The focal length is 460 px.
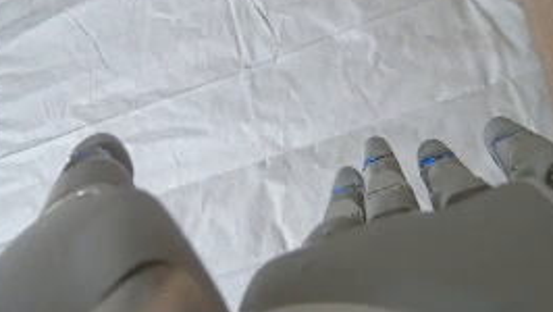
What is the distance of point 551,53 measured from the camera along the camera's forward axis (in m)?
0.46

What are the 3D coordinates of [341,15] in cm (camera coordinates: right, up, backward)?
(8.5, 16.9, -58.4)

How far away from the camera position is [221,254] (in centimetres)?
60.2

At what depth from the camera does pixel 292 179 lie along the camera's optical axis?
1.923ft

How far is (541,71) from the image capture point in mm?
511

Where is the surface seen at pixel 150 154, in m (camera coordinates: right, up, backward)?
(-0.179, 0.004, -0.656)

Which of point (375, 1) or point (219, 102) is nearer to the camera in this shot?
point (375, 1)

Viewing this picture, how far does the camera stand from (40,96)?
73.9 centimetres

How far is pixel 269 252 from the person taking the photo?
0.58 metres

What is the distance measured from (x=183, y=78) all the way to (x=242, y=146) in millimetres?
131

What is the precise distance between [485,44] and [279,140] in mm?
269

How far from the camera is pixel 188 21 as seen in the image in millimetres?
659

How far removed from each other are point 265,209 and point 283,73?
0.534 ft

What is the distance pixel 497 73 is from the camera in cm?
52.7

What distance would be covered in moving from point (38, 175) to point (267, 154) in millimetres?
375

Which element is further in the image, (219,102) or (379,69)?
(219,102)

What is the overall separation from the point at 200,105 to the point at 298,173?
0.17 metres

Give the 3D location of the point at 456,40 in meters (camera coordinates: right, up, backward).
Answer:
(0.214, 0.128, -0.542)

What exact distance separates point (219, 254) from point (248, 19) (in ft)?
0.96

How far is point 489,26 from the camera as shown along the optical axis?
533 mm
